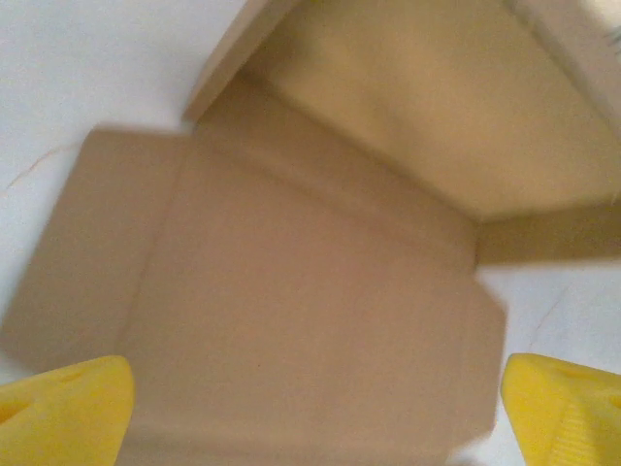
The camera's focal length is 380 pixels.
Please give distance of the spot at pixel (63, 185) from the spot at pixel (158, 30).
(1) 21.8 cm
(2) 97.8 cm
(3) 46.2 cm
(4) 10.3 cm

4

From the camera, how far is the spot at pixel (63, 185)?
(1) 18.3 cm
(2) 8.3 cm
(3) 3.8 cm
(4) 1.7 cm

1

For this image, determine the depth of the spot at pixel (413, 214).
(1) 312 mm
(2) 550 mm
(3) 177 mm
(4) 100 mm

1

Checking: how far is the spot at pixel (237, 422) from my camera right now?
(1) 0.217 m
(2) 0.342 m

1

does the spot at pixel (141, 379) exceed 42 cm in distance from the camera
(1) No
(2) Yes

1

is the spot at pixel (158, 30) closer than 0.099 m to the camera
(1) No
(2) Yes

1

